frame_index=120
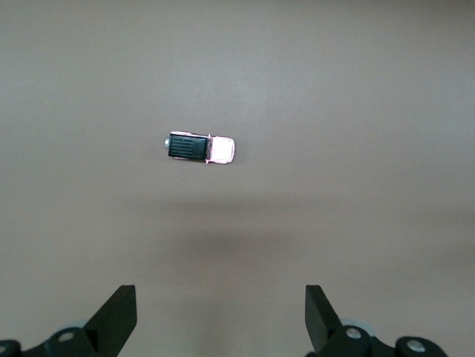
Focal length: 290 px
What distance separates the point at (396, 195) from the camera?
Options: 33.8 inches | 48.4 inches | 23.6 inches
23.6 inches

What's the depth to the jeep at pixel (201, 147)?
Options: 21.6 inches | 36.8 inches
21.6 inches

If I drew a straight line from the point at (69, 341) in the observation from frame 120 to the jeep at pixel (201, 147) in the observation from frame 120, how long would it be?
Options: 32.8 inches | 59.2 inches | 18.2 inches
18.2 inches

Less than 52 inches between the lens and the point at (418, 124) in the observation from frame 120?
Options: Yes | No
Yes

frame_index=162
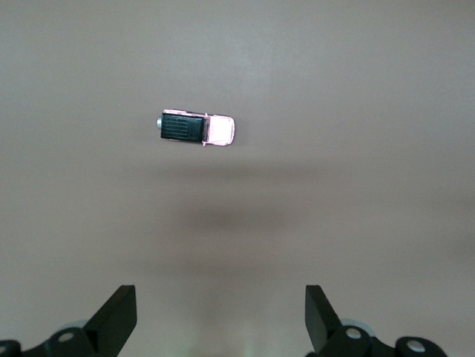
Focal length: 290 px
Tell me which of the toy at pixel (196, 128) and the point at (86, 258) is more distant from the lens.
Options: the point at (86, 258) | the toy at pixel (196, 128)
the point at (86, 258)

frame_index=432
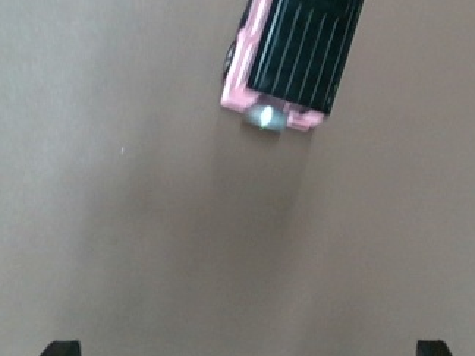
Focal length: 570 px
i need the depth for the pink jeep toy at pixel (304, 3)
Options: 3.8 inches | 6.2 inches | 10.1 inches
10.1 inches

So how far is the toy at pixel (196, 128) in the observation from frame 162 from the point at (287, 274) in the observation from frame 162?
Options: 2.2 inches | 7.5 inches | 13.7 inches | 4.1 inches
13.7 inches

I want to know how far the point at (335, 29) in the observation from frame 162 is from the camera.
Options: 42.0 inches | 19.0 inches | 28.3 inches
19.0 inches

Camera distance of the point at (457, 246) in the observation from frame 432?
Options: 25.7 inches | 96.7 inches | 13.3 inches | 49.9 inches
13.3 inches

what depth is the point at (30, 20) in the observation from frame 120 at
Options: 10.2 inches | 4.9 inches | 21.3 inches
21.3 inches

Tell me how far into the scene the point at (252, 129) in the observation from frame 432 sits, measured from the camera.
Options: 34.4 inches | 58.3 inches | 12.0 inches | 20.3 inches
12.0 inches

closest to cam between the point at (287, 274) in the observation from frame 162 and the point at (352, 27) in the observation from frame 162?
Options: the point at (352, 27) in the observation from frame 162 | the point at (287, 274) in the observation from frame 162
the point at (352, 27) in the observation from frame 162

